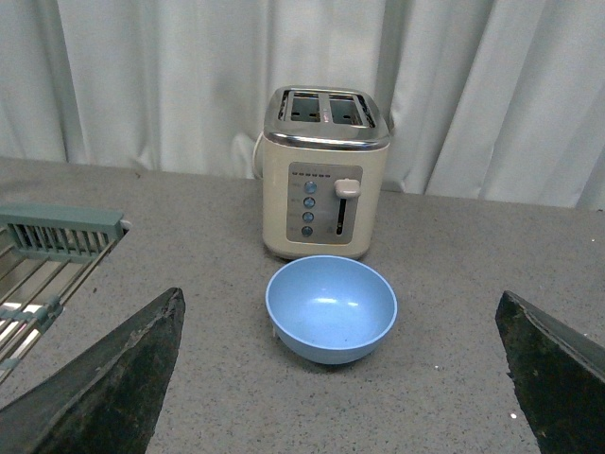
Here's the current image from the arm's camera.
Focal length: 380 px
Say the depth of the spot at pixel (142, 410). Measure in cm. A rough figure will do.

about 8 cm

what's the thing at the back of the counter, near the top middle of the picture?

a toaster

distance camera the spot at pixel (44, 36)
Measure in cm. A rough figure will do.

about 64 cm

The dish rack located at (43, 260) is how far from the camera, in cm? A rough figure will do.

about 59 cm

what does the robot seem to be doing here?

it looks like it's reaching toward the things on the counter, maybe to pick one up.

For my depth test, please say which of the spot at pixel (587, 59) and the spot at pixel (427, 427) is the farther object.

the spot at pixel (587, 59)

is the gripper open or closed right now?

it's open

